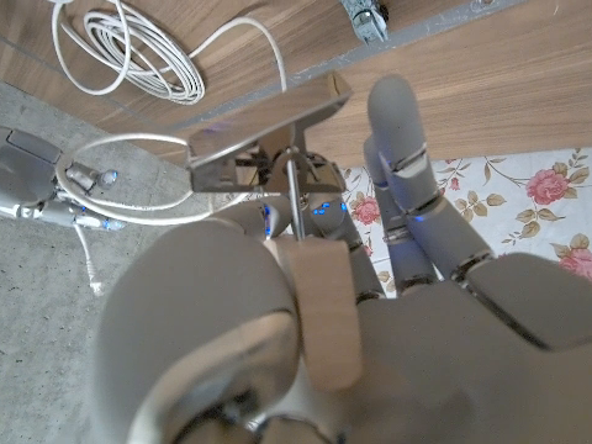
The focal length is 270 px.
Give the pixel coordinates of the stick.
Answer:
[269,117]

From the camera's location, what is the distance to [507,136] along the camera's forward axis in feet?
1.26

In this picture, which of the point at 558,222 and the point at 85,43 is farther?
the point at 85,43

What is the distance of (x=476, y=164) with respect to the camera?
17.97 inches

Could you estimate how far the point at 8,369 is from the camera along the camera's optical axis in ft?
2.12

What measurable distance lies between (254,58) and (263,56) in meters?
0.01

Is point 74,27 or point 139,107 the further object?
point 139,107

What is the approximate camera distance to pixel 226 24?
0.33 metres

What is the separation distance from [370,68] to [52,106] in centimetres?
76.9

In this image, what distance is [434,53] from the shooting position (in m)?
0.29

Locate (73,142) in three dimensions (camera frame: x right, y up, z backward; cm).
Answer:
(-56.2, 18.4, -72.3)

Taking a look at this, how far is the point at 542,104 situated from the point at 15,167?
2.025ft

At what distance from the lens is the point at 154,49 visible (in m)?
0.38

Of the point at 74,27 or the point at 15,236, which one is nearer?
the point at 74,27

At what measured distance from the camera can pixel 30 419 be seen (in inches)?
26.61

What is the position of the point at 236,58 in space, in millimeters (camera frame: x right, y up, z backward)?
(-79, 201, -378)

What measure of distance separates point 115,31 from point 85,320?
68.6 cm

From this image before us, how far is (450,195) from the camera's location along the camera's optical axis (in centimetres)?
47.1
